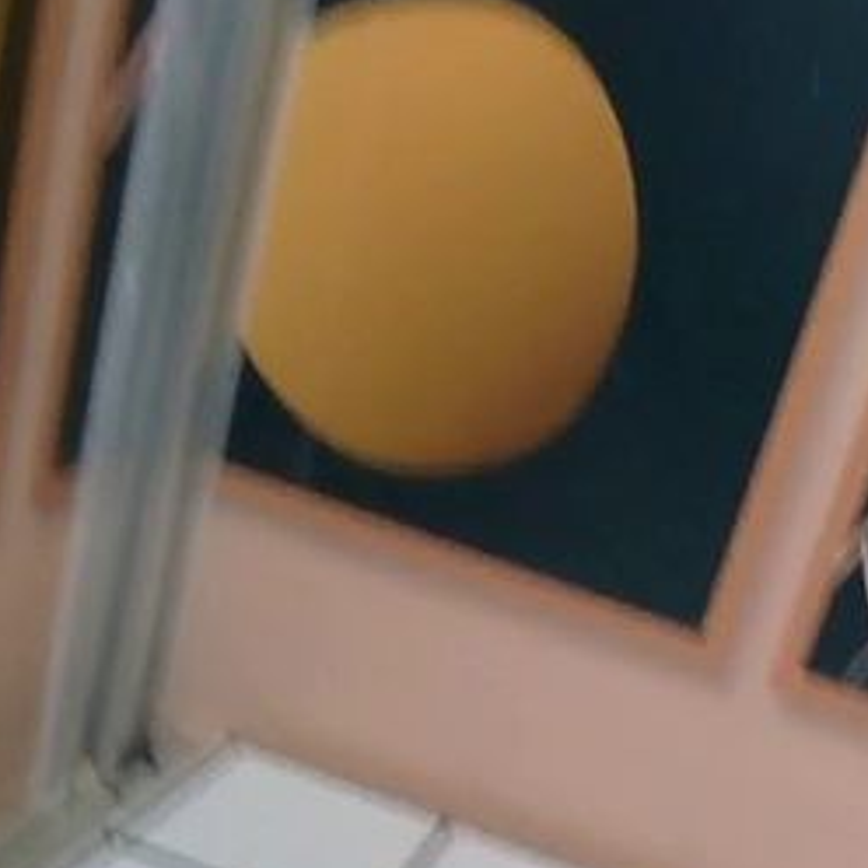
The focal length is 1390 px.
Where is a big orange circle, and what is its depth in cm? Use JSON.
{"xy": [442, 218], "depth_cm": 53.0}
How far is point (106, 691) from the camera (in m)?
0.58
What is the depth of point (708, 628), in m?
0.56
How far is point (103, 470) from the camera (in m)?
0.53
